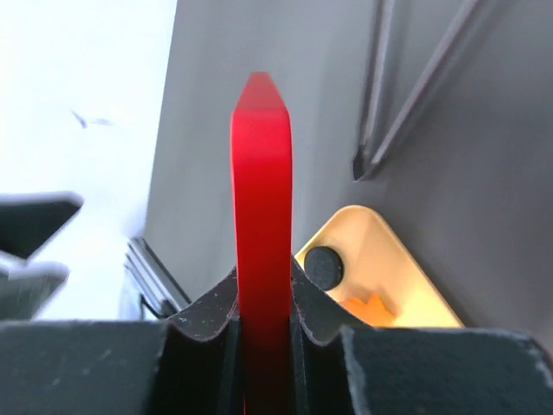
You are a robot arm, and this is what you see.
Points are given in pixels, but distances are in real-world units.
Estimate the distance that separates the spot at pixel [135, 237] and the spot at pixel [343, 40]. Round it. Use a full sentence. The vector from the spot at pixel [135, 237] to the spot at pixel [343, 40] has a length of 66 cm.
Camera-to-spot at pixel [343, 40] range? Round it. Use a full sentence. In camera coordinates, the spot at pixel [343, 40] has a depth of 33 cm.
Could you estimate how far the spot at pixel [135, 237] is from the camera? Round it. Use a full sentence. Along the camera's viewing axis, the spot at pixel [135, 237] is 80 cm out.
